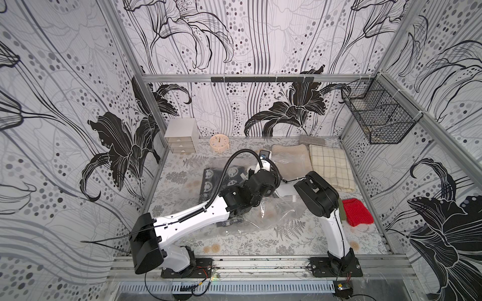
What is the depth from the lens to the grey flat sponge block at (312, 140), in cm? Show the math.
Real size ≈ 16.9 cm
Edges: (298, 139), (325, 141)
Apparent size = √((325 − 298)² + (141 − 139)²) = 27 px
Focal length ≈ 180 px
Distance = focal length × real size / apparent size = 180 × 16.9 / 27 = 112.7 cm
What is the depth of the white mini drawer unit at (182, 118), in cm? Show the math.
Real size ≈ 16.3 cm
Edges: (170, 118), (195, 118)
Apparent size = 195 − 170 = 25 px
Distance = focal length × real size / apparent size = 180 × 16.3 / 25 = 117.4 cm
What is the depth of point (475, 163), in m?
0.530
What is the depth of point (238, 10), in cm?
73.6
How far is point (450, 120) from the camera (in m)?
0.618
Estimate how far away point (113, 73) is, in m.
0.757
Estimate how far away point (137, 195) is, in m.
0.931
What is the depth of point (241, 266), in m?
0.763
